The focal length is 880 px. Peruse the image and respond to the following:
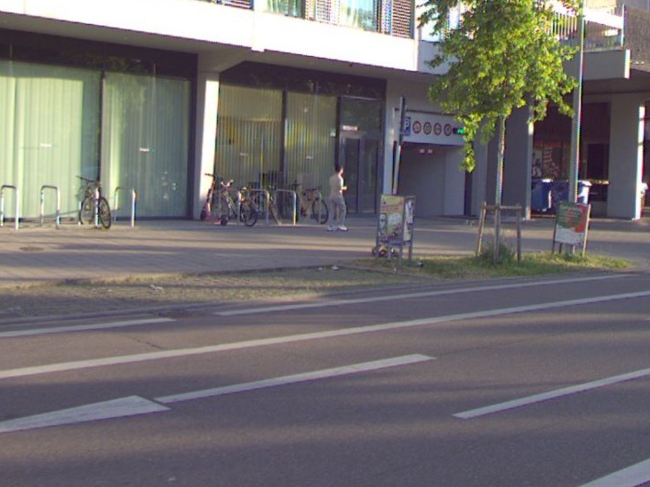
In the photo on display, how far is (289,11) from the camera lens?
21979 millimetres

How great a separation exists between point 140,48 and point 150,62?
0.44 metres

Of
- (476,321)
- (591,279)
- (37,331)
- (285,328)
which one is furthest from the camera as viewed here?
(591,279)

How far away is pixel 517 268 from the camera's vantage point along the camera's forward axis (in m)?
16.4

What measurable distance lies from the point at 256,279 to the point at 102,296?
2845mm

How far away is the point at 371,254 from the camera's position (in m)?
16.8

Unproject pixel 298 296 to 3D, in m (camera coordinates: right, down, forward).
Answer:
(-0.38, 0.70, 12.42)

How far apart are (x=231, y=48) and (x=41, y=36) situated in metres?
4.56

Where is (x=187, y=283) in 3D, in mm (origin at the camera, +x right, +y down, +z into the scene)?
(-1993, 544, 12674)

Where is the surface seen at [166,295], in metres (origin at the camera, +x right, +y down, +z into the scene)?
(-2.10, 0.65, 11.62)

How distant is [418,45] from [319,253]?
33.5 feet

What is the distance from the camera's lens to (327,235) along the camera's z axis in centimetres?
1998

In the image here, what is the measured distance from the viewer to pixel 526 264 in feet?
55.3

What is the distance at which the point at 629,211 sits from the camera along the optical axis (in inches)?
1366

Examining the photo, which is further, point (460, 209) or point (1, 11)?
point (460, 209)

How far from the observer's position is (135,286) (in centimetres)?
1218

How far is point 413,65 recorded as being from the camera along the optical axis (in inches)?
969

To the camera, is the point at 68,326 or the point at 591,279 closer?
the point at 68,326

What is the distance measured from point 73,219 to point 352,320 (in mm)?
11688

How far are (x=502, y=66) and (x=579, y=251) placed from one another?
4.84 meters

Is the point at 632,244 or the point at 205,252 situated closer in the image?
the point at 205,252

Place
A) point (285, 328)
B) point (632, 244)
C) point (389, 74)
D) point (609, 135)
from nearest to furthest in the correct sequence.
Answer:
point (285, 328), point (632, 244), point (389, 74), point (609, 135)

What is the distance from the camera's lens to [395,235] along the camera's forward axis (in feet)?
52.2
